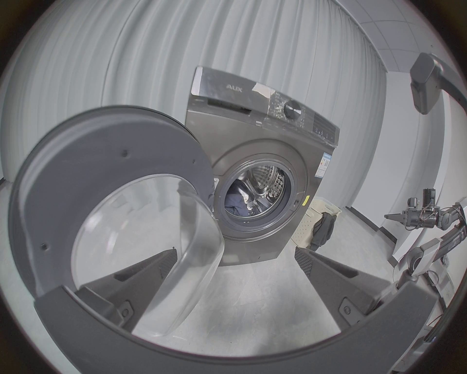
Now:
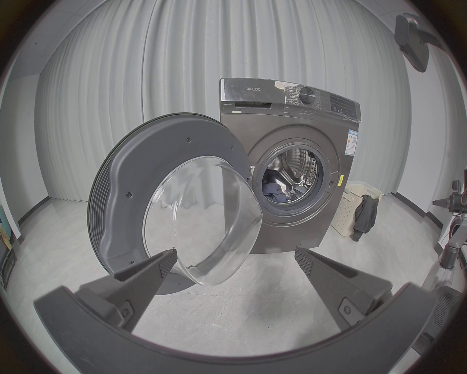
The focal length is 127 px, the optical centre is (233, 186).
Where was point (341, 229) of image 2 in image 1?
[299, 241]
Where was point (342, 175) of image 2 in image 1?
[308, 196]
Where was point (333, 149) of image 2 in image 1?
[305, 170]
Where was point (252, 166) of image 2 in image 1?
[216, 179]
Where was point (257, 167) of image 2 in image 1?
[222, 181]
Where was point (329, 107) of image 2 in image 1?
[311, 127]
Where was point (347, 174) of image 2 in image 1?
[312, 194]
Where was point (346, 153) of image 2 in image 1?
[316, 175]
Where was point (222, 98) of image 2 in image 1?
[194, 92]
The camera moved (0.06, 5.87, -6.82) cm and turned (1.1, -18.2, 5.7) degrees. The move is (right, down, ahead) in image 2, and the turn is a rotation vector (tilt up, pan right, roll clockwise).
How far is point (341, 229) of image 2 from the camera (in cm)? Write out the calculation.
Match in image 1: (299, 241)
Lens distortion: too large to triangulate
Depth ~ 73.7 cm
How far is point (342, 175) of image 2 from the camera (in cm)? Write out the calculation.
Match in image 1: (308, 196)
Lens distortion: too large to triangulate
Depth ~ 46.3 cm
